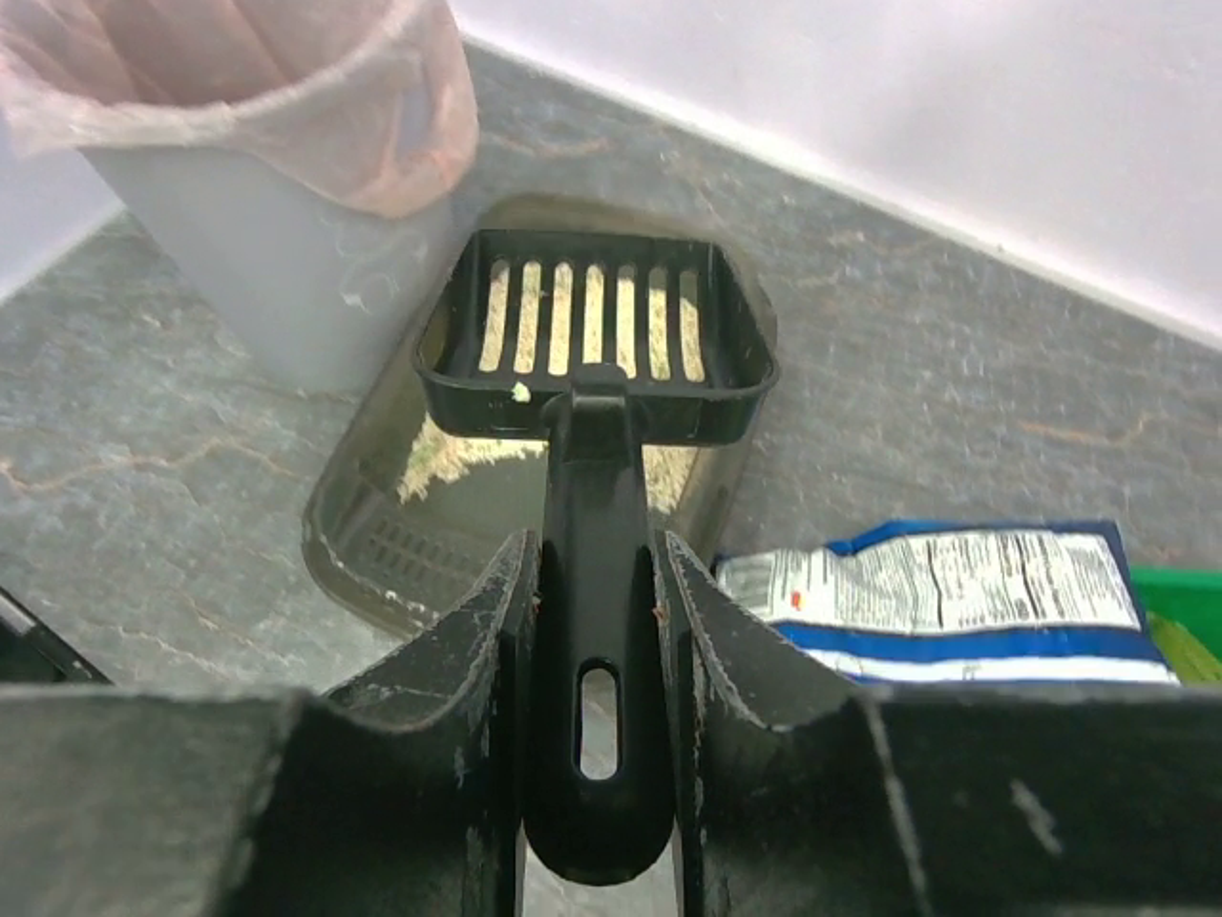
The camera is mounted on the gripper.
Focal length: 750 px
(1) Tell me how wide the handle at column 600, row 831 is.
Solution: 1.6 cm
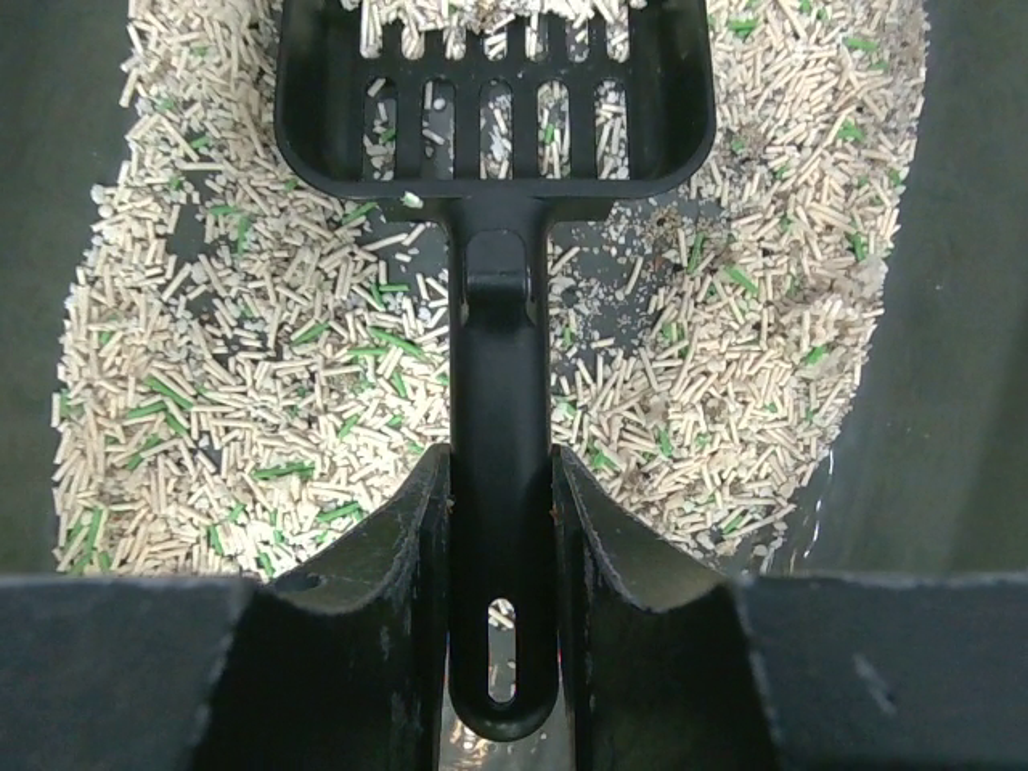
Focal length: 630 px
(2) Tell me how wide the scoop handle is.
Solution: 2.0 cm
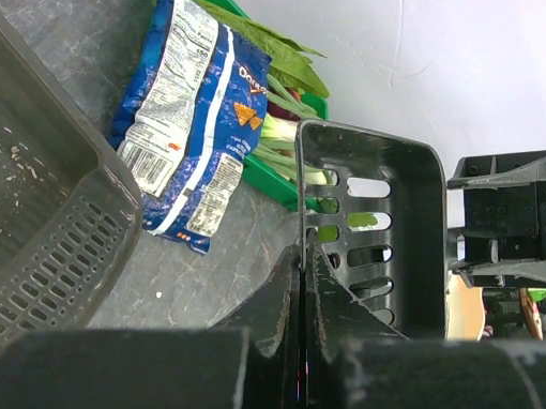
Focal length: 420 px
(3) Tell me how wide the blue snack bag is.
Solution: 16.7 cm
